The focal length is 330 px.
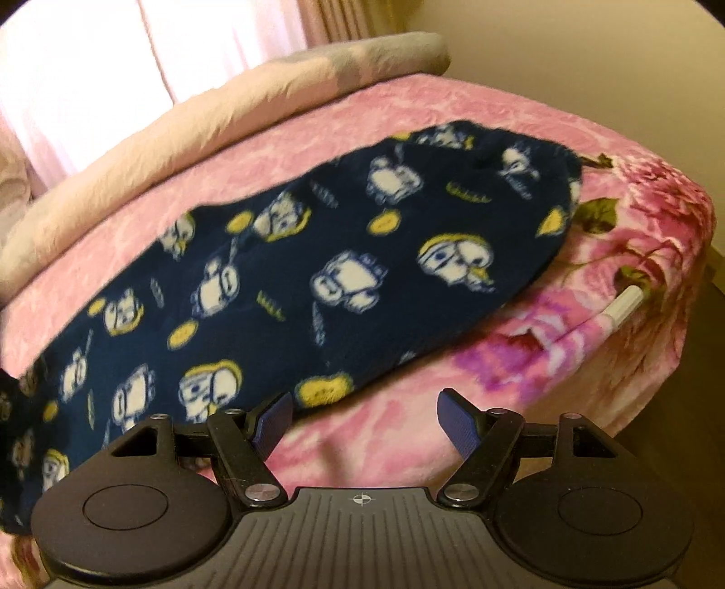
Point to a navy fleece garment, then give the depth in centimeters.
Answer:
[316,271], 24.3 centimeters

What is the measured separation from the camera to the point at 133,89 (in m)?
1.255

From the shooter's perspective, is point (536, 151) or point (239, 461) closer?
point (239, 461)

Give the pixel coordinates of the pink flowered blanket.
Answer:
(635, 253)

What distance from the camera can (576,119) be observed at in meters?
0.415

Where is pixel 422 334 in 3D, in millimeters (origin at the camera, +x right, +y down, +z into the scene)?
(37, 16, 194)

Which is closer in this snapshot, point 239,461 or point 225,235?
point 239,461

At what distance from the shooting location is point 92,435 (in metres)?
0.192

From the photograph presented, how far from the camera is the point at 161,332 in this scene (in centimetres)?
24.8

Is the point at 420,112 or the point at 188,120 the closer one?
the point at 420,112

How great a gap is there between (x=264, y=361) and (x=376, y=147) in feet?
0.765

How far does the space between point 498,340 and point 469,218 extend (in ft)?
0.319

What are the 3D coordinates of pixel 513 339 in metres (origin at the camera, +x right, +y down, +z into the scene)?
(0.095, 0.020, 0.193)

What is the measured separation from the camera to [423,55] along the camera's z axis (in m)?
0.758

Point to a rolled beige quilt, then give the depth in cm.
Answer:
(204, 122), 62.4 cm

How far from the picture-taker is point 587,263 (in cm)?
22.3

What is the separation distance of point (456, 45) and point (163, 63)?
1.637 meters

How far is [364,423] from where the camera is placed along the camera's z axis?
0.597ft

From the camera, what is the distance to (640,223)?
235mm
